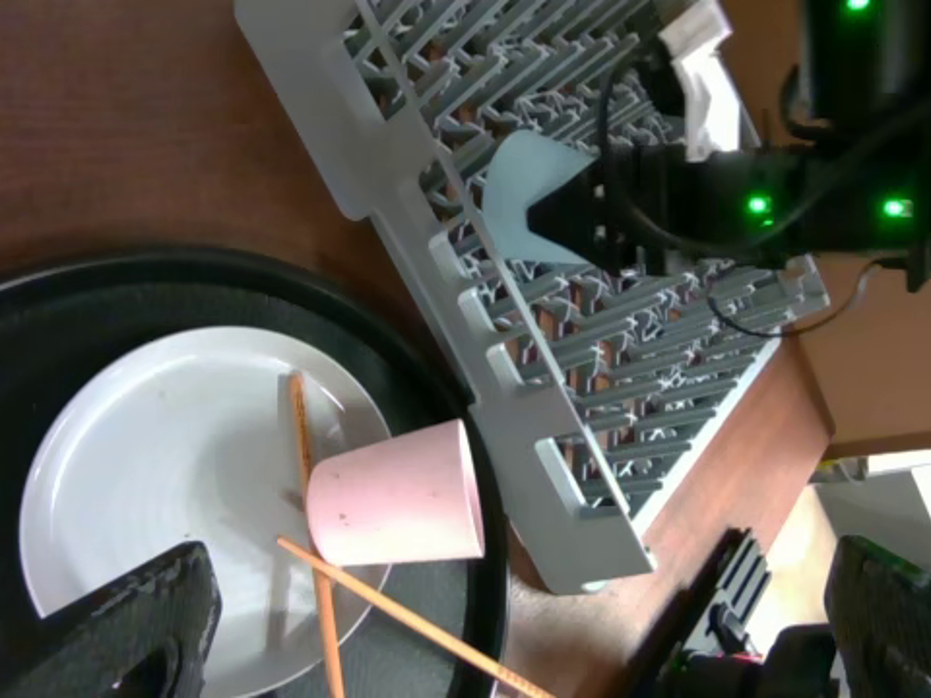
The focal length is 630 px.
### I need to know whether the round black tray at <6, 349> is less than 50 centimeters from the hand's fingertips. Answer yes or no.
yes

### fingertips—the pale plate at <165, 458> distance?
Looks like 29.2 centimeters.

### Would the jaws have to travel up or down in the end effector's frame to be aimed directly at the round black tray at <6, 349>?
The gripper should go down.

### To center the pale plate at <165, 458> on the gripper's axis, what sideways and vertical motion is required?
It's 18.5 centimeters left and 11.9 centimeters down.

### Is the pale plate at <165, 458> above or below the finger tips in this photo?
In the photo, the pale plate at <165, 458> is above the finger tips.

